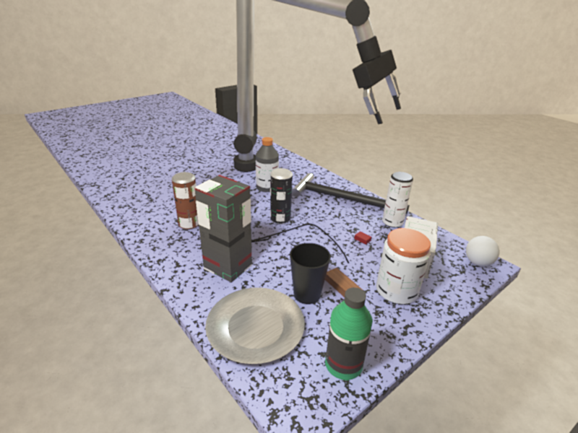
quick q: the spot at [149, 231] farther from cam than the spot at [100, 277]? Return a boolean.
false

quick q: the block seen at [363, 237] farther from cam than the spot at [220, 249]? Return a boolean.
true

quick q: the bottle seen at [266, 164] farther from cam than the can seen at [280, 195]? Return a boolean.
true

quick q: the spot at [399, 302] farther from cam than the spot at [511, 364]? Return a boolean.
false

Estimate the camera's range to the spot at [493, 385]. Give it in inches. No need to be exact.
58 in

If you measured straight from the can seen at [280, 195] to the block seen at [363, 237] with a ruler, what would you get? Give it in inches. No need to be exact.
9 in

